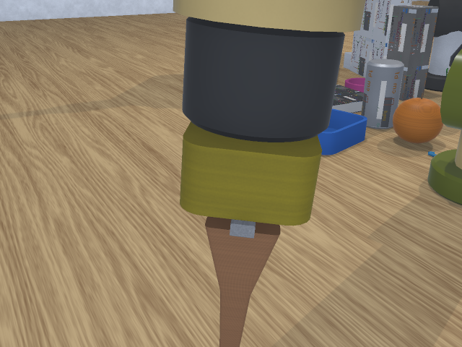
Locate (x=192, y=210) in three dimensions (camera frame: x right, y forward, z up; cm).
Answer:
(-1.7, 20.0, -1.6)

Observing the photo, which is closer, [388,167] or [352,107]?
[388,167]

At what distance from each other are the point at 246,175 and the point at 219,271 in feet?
0.17

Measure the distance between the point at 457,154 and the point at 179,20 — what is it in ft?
7.60

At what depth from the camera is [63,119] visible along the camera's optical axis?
0.94 m

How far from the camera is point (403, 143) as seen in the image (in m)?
0.81

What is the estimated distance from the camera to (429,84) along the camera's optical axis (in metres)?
1.16

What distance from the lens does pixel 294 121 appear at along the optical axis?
19.5 cm

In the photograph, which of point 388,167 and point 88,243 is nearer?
point 88,243

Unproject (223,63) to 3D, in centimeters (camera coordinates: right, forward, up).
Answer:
(-0.3, 18.8, 4.5)

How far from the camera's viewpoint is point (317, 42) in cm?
18.5

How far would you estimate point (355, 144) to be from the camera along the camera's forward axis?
80.4 centimetres

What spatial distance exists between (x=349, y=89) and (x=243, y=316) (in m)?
0.93

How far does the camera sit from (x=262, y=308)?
41.7 cm

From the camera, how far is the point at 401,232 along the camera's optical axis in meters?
0.54

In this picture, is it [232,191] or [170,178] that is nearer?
[232,191]

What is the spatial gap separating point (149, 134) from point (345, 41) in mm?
1334
